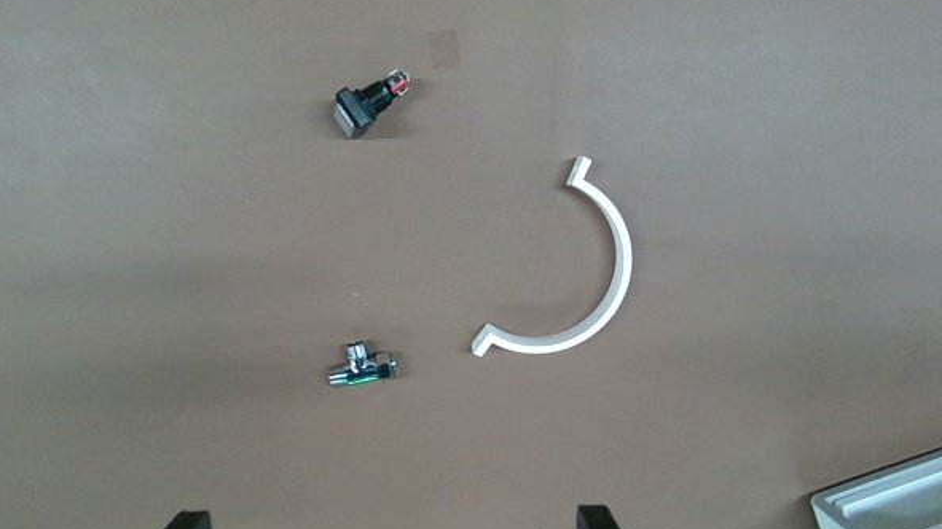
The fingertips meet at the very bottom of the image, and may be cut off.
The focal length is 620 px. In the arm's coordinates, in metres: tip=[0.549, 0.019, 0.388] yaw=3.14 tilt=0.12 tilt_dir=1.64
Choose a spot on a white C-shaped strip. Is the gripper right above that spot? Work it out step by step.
White C-shaped strip: pixel (490, 336)
Going straight down, the gripper lands at: (421, 268)
Gap right in the picture ≈ 0.060 m
Gap up in the picture ≈ -0.062 m
Picture right, in the arm's axes = (cos(yaw), sin(yaw)) = (cos(3.14), sin(3.14)) = (-1.000, 0.002)
Picture up, in the arm's axes = (-sin(yaw), cos(yaw)) = (-0.002, -1.000)
Move = gap right * picture right + gap up * picture up = 0.060 * (-1.000, 0.002) + (-0.062) * (-0.002, -1.000) = (-0.060, 0.062) m
Goal = tip + move = (0.549, 0.019) + (-0.060, 0.062) = (0.489, 0.081) m
Distance to move = sqrt((-0.060)^2 + 0.062^2) = 0.086 m
Lined up (within 0.02 m)? 0.086 >= 0.02, so no
